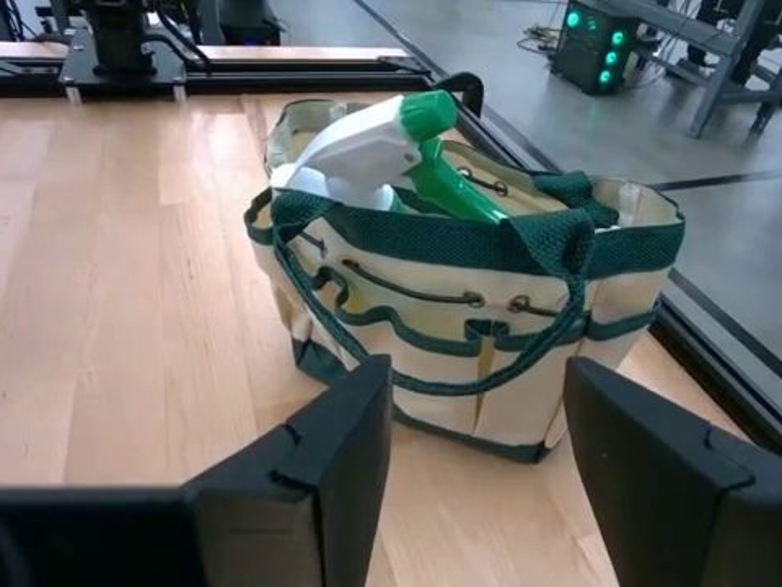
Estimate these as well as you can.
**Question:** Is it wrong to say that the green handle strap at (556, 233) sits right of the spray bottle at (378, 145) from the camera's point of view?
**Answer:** No

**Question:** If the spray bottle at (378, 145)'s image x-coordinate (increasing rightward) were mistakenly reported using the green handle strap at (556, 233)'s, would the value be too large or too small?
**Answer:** Too large

